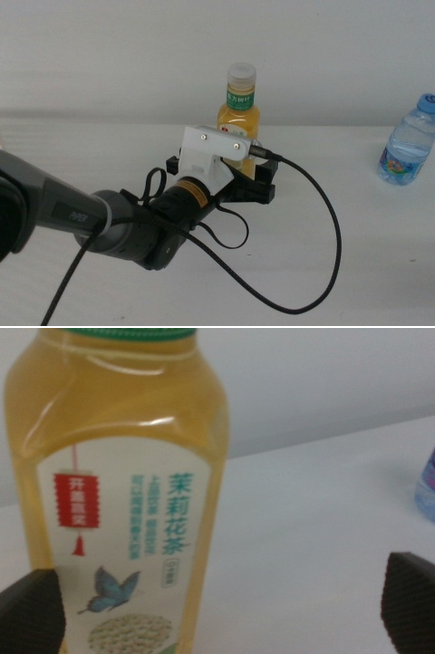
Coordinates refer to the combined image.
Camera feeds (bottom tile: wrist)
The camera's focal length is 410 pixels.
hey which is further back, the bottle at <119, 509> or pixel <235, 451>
Pixel <235, 451>.

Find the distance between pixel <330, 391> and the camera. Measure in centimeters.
Roughly 48.3 cm.

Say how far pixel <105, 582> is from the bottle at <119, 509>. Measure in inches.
Roughly 1.2 in.

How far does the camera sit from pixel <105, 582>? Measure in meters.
Roughly 0.127 m.

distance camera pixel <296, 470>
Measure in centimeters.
Roughly 37.8 cm.

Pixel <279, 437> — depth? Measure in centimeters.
Roughly 47.8 cm.

